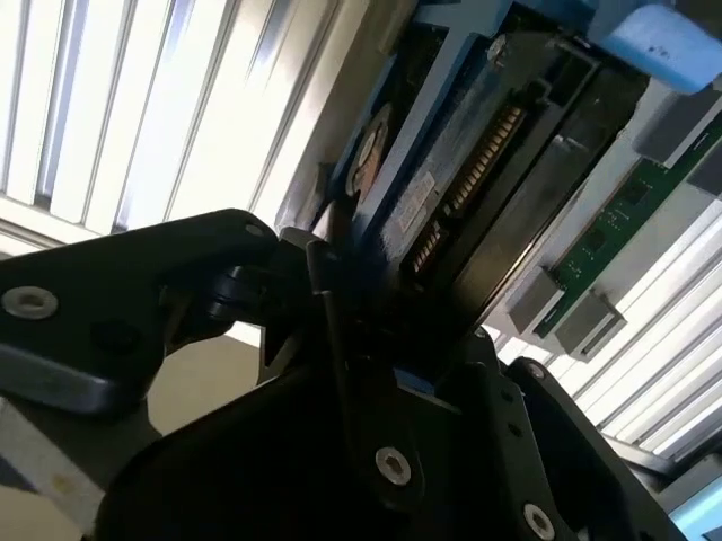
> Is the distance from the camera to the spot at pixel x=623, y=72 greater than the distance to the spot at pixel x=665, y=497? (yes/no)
No.
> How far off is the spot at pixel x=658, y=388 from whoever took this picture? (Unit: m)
0.314 meters.
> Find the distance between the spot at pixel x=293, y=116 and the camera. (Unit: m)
0.217 meters.
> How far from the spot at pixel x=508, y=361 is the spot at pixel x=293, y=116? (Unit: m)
0.206 meters.
